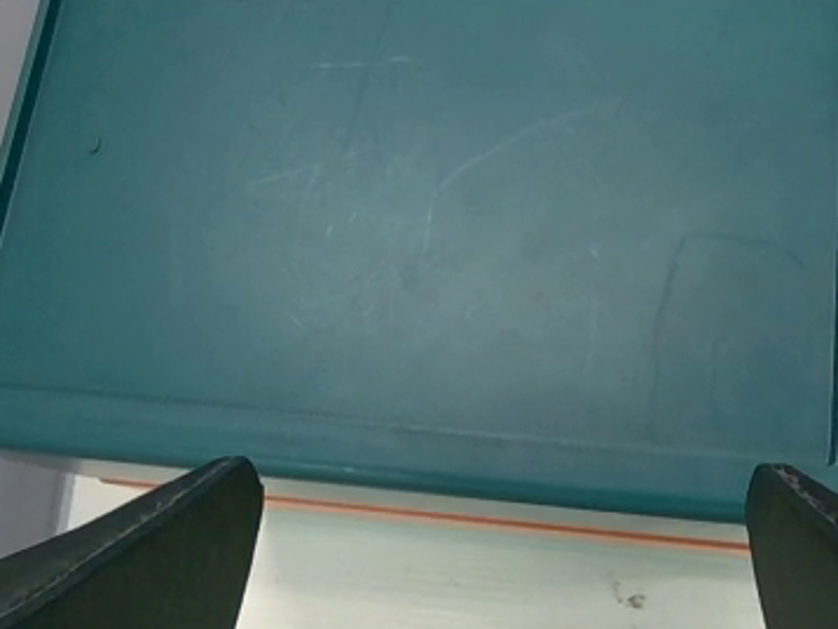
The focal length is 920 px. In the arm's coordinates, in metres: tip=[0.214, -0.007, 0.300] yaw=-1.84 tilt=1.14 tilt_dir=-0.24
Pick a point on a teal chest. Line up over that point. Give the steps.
Teal chest: at (427, 129)
Going straight down, the gripper lands at: (529, 525)
Gap right in the image ≈ -0.025 m
Gap up in the image ≈ 0.098 m
Image right, in the arm's axes = (cos(yaw), sin(yaw)) = (cos(-1.84), sin(-1.84)) = (-0.266, -0.964)
Image up, in the arm's axes = (-sin(yaw), cos(yaw)) = (0.964, -0.266)
Move = gap right × image right + gap up × image up = -0.025 × (-0.266, -0.964) + 0.098 × (0.964, -0.266) = (0.101, -0.002) m
New position = tip + move = (0.214, -0.007) + (0.101, -0.002) = (0.315, -0.009) m
Length of the move = √(0.101² + (-0.002)²) = 0.101 m
Lined up already (within 0.02 m)? 0.101 ≥ 0.02, so no
